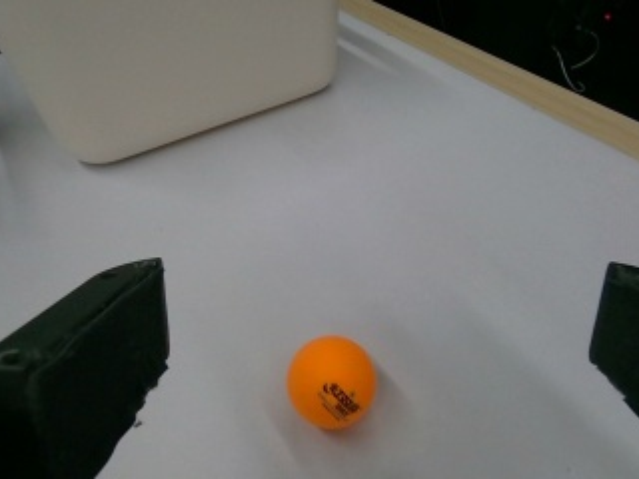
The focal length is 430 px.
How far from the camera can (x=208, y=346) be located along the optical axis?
23.1 centimetres

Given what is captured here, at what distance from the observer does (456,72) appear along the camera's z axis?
41.8 centimetres

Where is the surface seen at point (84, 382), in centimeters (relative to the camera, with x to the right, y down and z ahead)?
(-3.3, 2.0, 6.2)

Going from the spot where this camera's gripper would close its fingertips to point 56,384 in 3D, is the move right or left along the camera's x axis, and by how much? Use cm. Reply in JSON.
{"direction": "left", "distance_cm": 4.6}

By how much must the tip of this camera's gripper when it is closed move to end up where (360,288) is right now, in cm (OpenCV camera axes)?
(1.1, 2.0, 13.8)

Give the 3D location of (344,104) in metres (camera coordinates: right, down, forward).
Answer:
(0.023, -0.121, 0.388)

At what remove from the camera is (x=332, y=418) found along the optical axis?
17.6 cm

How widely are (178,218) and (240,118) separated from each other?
0.118 meters

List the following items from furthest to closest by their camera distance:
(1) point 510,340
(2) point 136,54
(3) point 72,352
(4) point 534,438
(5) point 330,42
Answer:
(5) point 330,42
(2) point 136,54
(1) point 510,340
(4) point 534,438
(3) point 72,352

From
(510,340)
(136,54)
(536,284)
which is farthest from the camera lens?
(136,54)

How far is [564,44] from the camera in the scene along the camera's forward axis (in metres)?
1.367

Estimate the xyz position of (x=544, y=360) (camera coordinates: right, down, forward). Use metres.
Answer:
(0.113, 0.061, 0.212)

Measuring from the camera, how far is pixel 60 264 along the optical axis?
27.6 centimetres

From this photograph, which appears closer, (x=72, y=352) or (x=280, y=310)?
(x=72, y=352)

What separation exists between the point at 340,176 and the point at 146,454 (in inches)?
8.32

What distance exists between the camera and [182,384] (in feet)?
0.714

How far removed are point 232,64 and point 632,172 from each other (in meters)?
0.305

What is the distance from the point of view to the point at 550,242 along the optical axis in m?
0.264

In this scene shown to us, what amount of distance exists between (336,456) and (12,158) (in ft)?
1.124

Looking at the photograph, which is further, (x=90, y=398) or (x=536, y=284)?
(x=536, y=284)

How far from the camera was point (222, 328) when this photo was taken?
23.8 centimetres

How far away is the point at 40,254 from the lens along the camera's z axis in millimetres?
283

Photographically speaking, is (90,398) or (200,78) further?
(200,78)

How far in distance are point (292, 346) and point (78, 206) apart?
7.66 inches

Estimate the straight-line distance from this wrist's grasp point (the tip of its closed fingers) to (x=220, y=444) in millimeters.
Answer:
133

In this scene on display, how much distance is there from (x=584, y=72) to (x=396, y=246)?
1.536 meters

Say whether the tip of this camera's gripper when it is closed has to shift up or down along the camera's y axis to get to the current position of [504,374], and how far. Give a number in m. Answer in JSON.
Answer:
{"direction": "down", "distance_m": 0.058}
